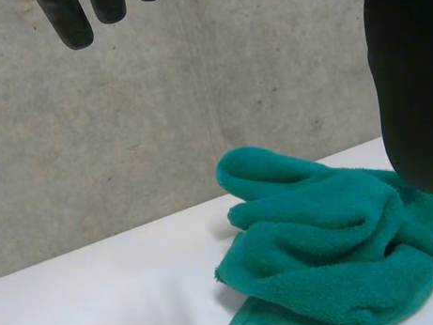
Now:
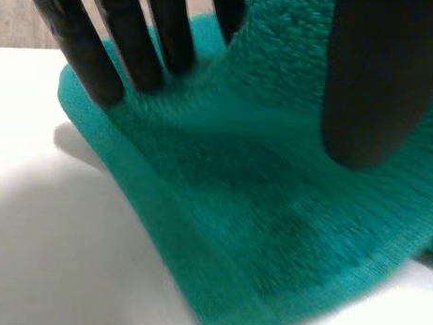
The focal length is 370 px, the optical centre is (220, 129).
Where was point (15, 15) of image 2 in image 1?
[208, 173]
